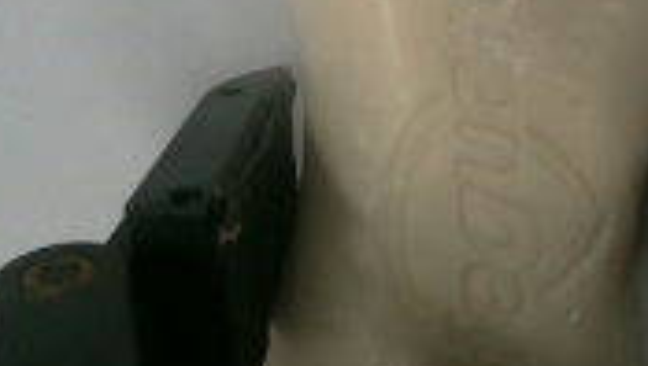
Input: Depth estimate for pixel (90,171), please. [m] Format: JSON
Output: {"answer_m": 0.121}
Input: How far away from the viewer does pixel (175,319) sit? [m] Format: JSON
Output: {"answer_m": 0.073}
Input: Estimate the camera's range to pixel (194,345). [m] Format: JSON
Output: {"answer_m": 0.074}
Input: In this image, is pixel (264,197) over 0.1 meters away from the camera? Format: JSON
Output: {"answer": false}
Input: Taking depth into account, what's the distance between pixel (498,212) and pixel (512,253)? [m] Format: JSON
Output: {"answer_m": 0.004}
